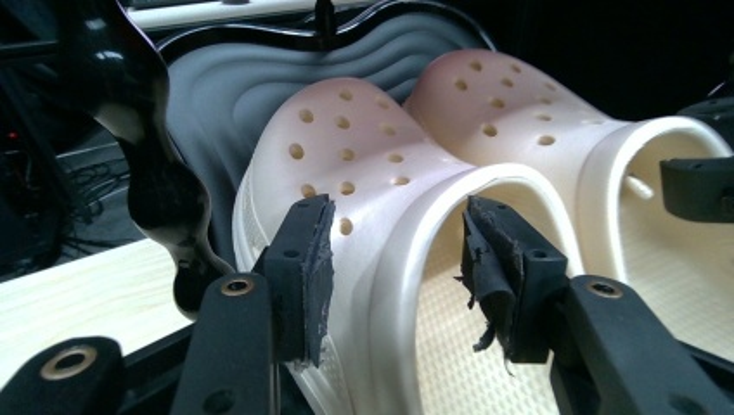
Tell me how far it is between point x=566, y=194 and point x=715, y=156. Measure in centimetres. about 5.8 centimetres
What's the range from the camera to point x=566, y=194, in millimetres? about 142 millimetres
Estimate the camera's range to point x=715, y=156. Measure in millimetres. about 141 millimetres
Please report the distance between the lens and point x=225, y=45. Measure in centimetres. about 26.6 centimetres
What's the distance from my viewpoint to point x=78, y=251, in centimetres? about 126.4 centimetres
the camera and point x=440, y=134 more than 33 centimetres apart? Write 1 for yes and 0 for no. 0
